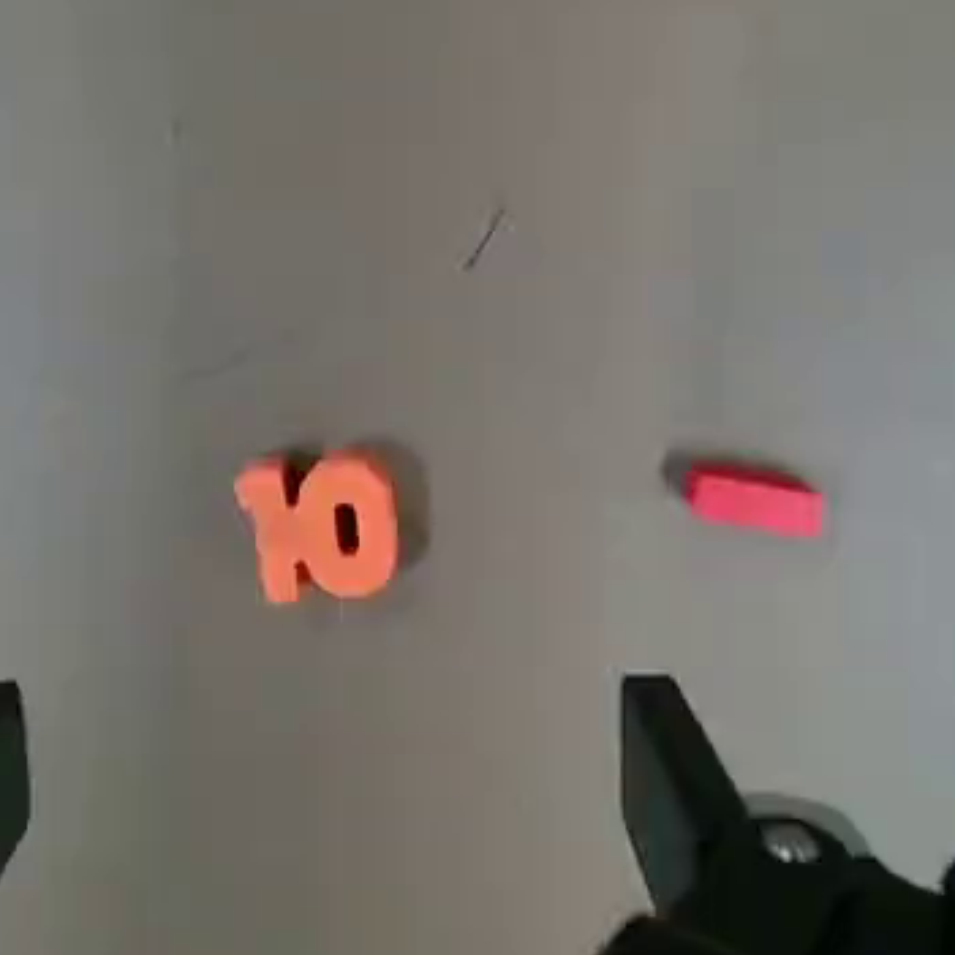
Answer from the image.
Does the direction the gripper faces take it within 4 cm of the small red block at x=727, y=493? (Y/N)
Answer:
N
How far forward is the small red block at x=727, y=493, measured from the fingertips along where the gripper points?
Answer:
About 109 mm
